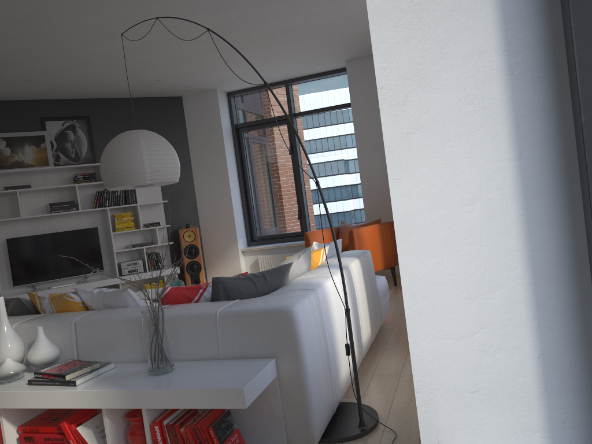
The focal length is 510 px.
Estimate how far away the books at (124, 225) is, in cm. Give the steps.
Opposite edges: (114, 226), (134, 225)
Actual size ≈ 28.1 cm
Size in pixels = √((134 − 114)² + (226 − 225)²) = 20 px
Distance = focal length × actual size / size in pixels = 510 × 28.1 / 20 = 716.5 cm
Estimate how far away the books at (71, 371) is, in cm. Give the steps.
Opposite edges: (34, 373), (100, 363)
Actual size ≈ 31.3 cm
Size in pixels = √((100 − 34)² + (373 − 363)²) = 67 px
Distance = focal length × actual size / size in pixels = 510 × 31.3 / 67 = 238.3 cm
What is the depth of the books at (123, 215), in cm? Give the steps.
Opposite edges: (114, 216), (132, 214)
Actual size ≈ 26.1 cm
Size in pixels = √((132 − 114)² + (216 − 214)²) = 18 px
Distance = focal length × actual size / size in pixels = 510 × 26.1 / 18 = 739.5 cm
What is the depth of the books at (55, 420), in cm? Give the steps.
Opposite edges: (17, 432), (92, 409)
Actual size ≈ 38.5 cm
Size in pixels = √((92 − 17)² + (432 − 409)²) = 78 px
Distance = focal length × actual size / size in pixels = 510 × 38.5 / 78 = 251.7 cm
